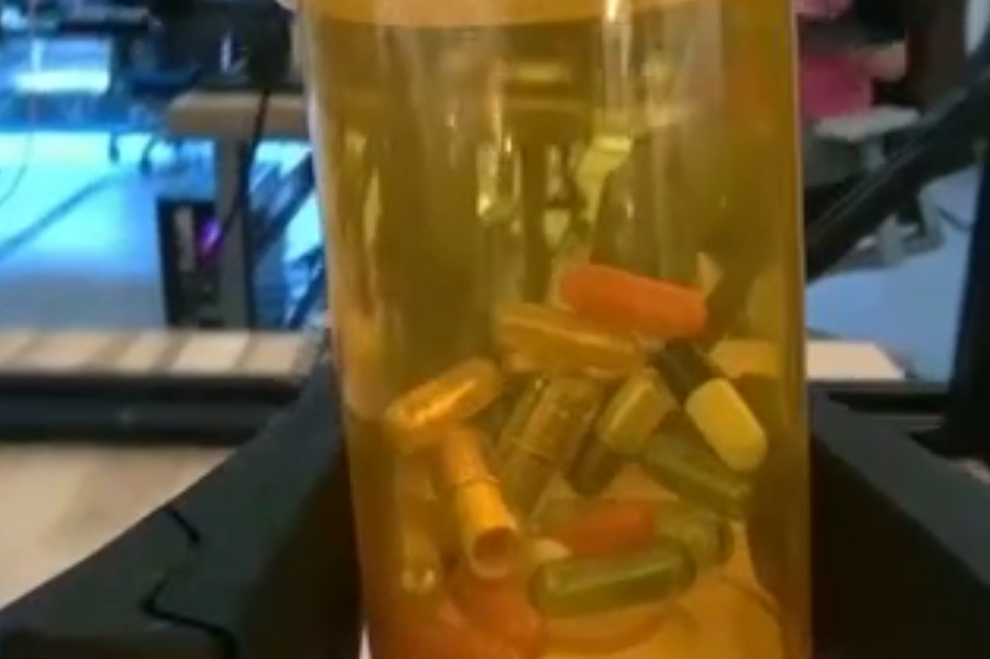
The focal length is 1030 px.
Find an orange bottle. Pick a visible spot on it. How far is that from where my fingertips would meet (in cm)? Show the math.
Where the fingertips would meet: at (556, 428), depth ≈ 11.0 cm
Orange bottle: at (553, 272), depth ≈ 7.7 cm
Ahead = object depth - fingertip depth = 7.7 - 11.0 = -3.3 cm
Right of the fingertips ≈ -0.3 cm
Down from the fingertips ≈ -1.7 cm
Distance = √(ahead² + right² + down²) = √((-3.3)² + (-0.3)² + (-1.7)²) = 3.7 cm
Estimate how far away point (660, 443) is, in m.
0.079
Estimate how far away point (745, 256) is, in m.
0.081
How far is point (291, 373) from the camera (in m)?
0.723
